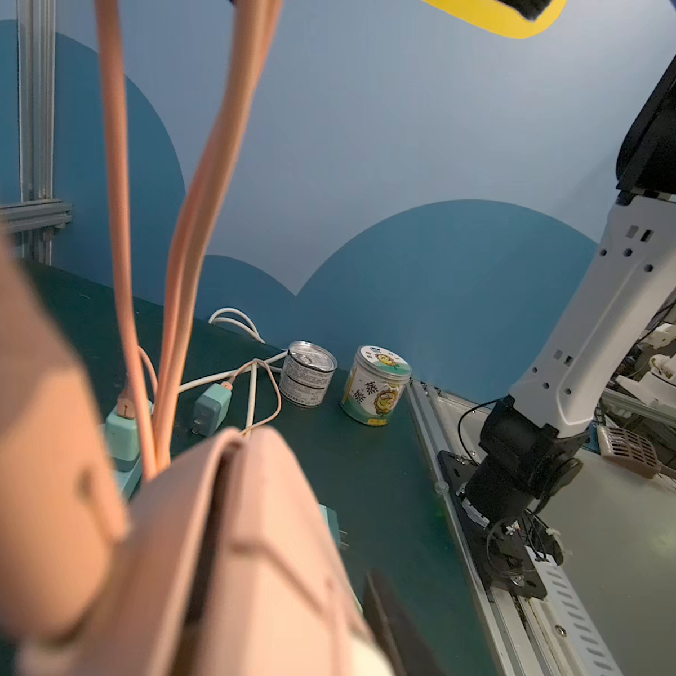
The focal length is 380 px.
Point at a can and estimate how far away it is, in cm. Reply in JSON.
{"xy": [379, 374], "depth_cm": 51.3}
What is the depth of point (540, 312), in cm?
67.0
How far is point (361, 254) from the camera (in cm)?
64.2
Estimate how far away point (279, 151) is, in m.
0.584
